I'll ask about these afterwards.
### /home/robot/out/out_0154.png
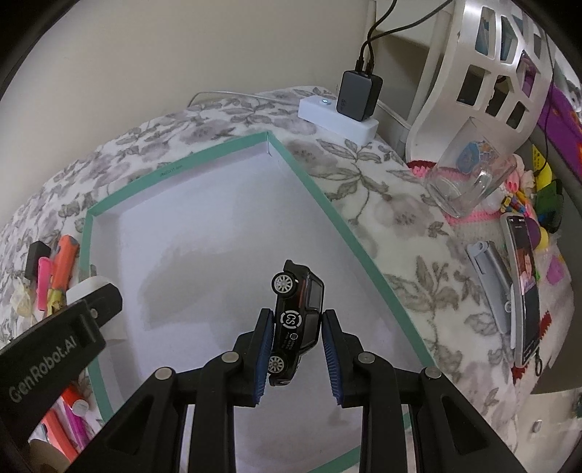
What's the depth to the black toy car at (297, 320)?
109 millimetres.
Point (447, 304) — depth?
165 millimetres.
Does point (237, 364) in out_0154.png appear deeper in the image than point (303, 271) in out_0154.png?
No.
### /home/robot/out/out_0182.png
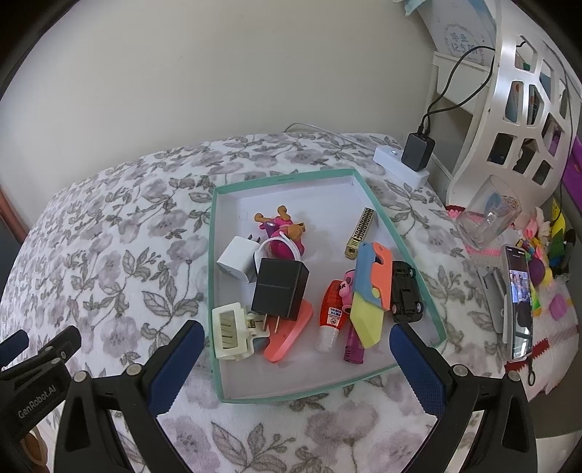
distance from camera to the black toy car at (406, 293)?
215 millimetres.
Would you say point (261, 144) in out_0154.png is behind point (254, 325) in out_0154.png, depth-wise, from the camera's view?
Yes.
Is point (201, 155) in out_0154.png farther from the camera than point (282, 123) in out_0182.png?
No.
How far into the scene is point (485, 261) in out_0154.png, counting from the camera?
193 millimetres.
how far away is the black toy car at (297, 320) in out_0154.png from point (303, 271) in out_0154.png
27 millimetres.
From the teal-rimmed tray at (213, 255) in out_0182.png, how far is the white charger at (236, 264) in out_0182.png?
42 millimetres.
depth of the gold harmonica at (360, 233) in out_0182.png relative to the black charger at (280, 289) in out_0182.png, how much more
76 millimetres.
